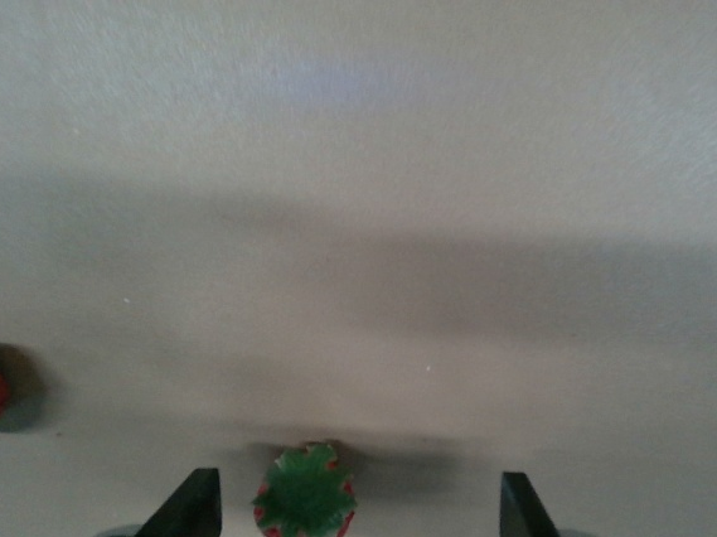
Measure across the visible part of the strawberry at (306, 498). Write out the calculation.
Real size: about 3.1 cm
Edges: (255, 510), (352, 488)
Size in pixels = sqrt((352 - 255)^2 + (510 - 488)^2) = 99 px
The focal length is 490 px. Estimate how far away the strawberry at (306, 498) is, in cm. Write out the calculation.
Distance from the camera = focal length * real size / size in pixels = 490 * 3.1 / 99 = 15.3 cm
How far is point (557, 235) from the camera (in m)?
0.148
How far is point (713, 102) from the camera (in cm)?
13.7
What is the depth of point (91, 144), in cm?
14.2
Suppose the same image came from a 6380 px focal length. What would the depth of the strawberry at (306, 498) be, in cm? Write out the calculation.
Distance from the camera = focal length * real size / size in pixels = 6380 * 3.1 / 99 = 199.8 cm
